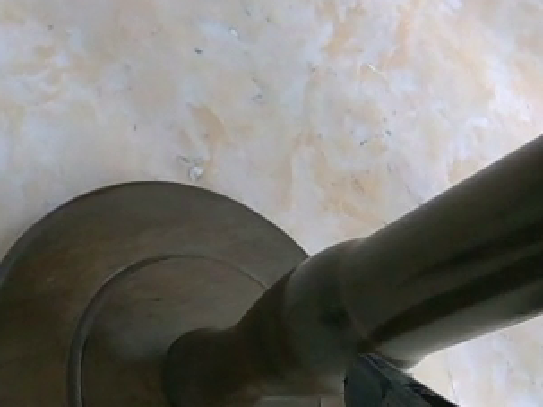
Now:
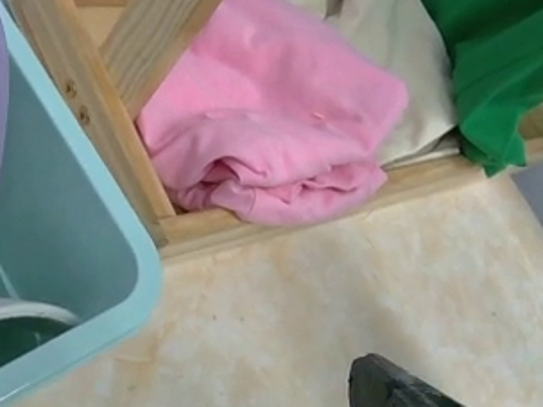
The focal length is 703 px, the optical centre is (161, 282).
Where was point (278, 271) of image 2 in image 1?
out of view
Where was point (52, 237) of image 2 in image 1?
out of view
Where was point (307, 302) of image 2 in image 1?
out of view
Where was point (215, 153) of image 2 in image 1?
out of view
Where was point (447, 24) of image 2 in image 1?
out of view
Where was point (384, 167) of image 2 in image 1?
out of view
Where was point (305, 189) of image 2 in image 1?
out of view
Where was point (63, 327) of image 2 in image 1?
out of view
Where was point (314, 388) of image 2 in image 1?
out of view
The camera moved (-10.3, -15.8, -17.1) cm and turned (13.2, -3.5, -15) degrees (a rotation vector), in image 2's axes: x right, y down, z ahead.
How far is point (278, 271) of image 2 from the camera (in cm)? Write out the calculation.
Match in image 1: out of view, so can't triangulate
Depth by eye ≈ 53.5 cm
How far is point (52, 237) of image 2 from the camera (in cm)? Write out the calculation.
Match in image 1: out of view, so can't triangulate
Depth by eye ≈ 32.9 cm
